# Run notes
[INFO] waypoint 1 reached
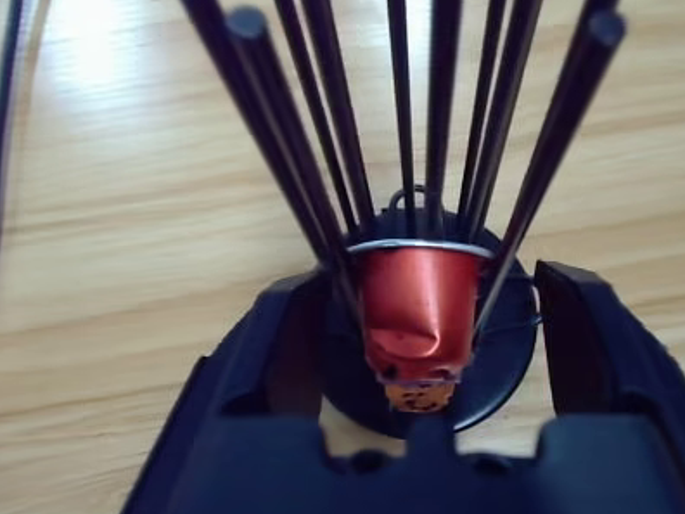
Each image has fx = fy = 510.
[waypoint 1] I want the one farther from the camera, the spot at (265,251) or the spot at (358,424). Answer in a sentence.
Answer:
From the camera's viewpoint, the farther of the spot at (265,251) and the spot at (358,424) is the spot at (265,251).
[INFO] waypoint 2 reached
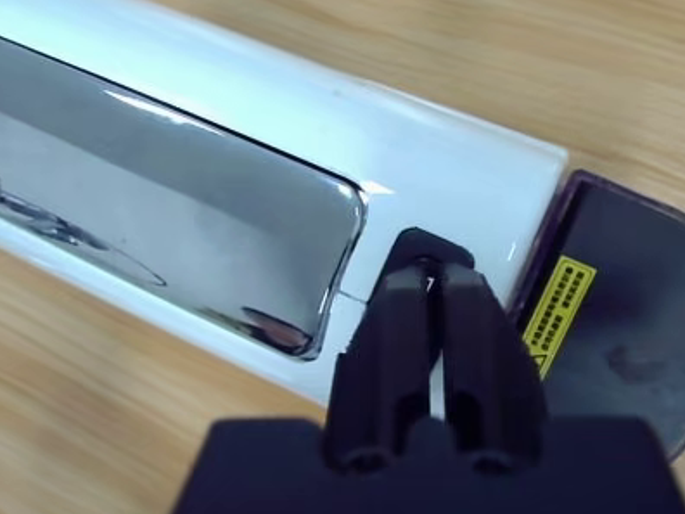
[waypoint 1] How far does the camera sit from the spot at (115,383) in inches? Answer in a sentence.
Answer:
Measured from the camera, the spot at (115,383) is 9.8 inches away.
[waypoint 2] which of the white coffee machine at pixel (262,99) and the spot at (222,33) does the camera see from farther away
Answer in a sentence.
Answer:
Comparing the white coffee machine at pixel (262,99) with the spot at (222,33), the object at greater depth is the spot at (222,33).
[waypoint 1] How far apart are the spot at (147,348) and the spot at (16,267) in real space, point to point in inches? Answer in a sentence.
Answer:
The 3D distance between the spot at (147,348) and the spot at (16,267) comes to 3.2 inches.
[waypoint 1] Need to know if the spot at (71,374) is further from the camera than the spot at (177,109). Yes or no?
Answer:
No
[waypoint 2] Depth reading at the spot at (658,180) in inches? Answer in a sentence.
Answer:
From the lens, the spot at (658,180) is about 11.3 inches away.
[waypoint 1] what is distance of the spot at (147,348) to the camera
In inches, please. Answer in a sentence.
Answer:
The range from the camera to the spot at (147,348) is 10.0 inches.
